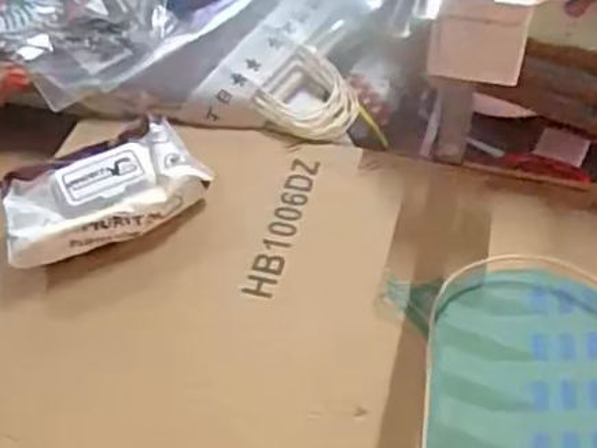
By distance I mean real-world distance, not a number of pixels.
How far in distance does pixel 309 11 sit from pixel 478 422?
54.2 cm

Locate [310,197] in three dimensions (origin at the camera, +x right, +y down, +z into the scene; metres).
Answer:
(0.013, -0.029, 0.835)

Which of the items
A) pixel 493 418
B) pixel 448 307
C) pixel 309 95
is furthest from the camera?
pixel 309 95

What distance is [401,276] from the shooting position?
2.442 feet

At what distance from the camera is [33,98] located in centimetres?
100.5

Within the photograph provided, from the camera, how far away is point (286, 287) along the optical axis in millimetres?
748

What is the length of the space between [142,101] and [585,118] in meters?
0.516

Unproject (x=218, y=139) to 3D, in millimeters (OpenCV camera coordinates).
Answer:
(-92, -98, 907)

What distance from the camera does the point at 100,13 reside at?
1041mm

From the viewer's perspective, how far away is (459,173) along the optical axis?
85.6 cm

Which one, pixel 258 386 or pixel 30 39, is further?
pixel 30 39

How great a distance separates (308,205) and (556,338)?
0.930ft

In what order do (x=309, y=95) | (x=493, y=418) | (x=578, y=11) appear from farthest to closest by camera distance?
1. (x=309, y=95)
2. (x=578, y=11)
3. (x=493, y=418)

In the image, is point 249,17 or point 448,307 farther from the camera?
point 249,17

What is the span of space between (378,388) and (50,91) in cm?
57.8

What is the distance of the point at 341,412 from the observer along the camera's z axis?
2.147 ft

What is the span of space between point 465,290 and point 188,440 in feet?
0.952

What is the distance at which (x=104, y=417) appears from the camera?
2.210ft

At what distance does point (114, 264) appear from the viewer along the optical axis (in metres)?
0.799

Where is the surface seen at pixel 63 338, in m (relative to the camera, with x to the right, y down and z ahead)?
(-0.226, 0.111, 0.756)

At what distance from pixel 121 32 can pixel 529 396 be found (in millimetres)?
691

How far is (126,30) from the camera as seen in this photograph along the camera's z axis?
103.2 cm

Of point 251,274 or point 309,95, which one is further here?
point 309,95
